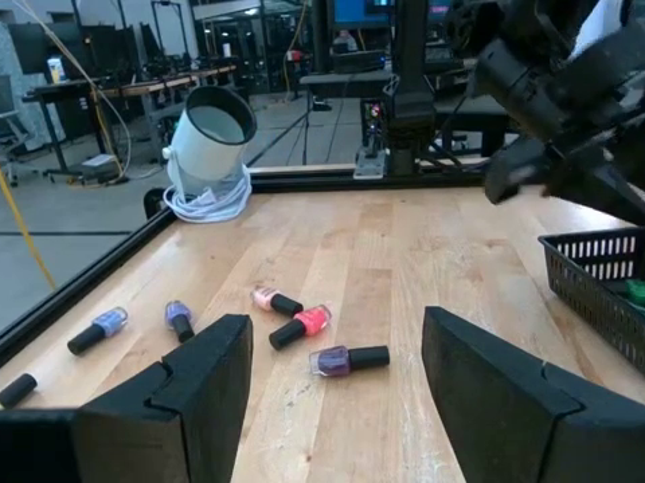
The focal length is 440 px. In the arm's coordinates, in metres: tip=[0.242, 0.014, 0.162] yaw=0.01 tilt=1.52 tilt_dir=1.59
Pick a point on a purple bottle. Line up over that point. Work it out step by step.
Purple bottle: at (347, 358)
Where the gripper would land: below the picture
Offset right in the picture ≈ 0.015 m
Offset up in the picture ≈ 0.189 m
Picture right, in the arm's axes = (cos(yaw), sin(yaw)) = (cos(0.01), sin(0.01)) = (1.000, 0.010)
Picture up, in the arm's axes = (-sin(yaw), cos(yaw)) = (-0.010, 1.000)
Move = offset right · picture right + offset up · picture up = 0.015 · (1.000, 0.010) + 0.189 · (-0.010, 1.000) = (0.013, 0.189) m
New position = tip + move = (0.242, 0.014) + (0.013, 0.189) = (0.255, 0.203) m
Length of the move = √(0.013² + 0.189²) = 0.189 m
Already lined up (within 0.02 m)? 0.189 ≥ 0.02, so no
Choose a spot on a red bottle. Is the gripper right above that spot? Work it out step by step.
Red bottle: at (303, 324)
Where the gripper would land: below the picture
Offset right in the picture ≈ -0.020 m
Offset up in the picture ≈ 0.241 m
Picture right, in the arm's axes = (cos(yaw), sin(yaw)) = (cos(0.01), sin(0.01)) = (1.000, 0.010)
Picture up, in the arm's axes = (-sin(yaw), cos(yaw)) = (-0.010, 1.000)
Move = offset right · picture right + offset up · picture up = -0.020 · (1.000, 0.010) + 0.241 · (-0.010, 1.000) = (-0.022, 0.241) m
New position = tip + move = (0.242, 0.014) + (-0.022, 0.241) = (0.220, 0.255) m
Length of the move = √((-0.022)² + 0.241²) = 0.242 m
Lined up (within 0.02 m)? 0.242 ≥ 0.02, so no
